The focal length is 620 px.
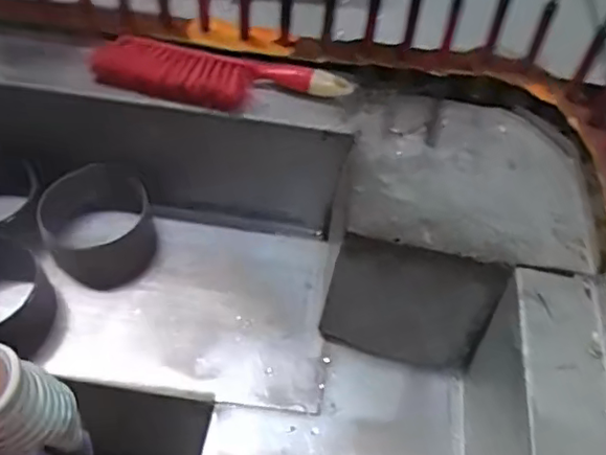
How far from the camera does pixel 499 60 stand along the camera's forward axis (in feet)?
2.53

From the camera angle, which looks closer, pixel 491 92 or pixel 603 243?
pixel 603 243

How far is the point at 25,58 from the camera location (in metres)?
0.79

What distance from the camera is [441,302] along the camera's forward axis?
2.223 feet

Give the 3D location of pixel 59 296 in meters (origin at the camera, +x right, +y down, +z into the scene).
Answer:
(-0.312, 0.088, 0.799)

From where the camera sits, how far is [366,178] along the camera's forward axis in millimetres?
691

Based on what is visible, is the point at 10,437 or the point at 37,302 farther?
the point at 37,302

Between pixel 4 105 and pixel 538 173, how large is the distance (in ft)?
2.18

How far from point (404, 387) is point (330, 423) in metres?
0.10

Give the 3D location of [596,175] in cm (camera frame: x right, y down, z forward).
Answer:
(33.2, -5.9, 70.6)

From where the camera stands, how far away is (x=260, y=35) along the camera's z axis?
813mm

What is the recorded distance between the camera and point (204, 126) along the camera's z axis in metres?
0.78

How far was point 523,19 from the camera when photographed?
0.73 m

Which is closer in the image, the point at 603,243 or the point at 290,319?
the point at 603,243

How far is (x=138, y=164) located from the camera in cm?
85.3

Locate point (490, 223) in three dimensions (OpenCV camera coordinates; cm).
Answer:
(20.1, -0.4, 66.9)

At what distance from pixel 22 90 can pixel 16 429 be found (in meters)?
0.46

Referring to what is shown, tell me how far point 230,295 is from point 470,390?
31.6 centimetres

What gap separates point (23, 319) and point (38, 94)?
287 millimetres

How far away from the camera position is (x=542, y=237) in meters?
0.67

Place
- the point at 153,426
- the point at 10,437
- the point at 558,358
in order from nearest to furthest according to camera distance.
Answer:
the point at 10,437 < the point at 558,358 < the point at 153,426

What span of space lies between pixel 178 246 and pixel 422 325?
0.37 m

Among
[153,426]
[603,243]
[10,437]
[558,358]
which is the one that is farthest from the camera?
[153,426]
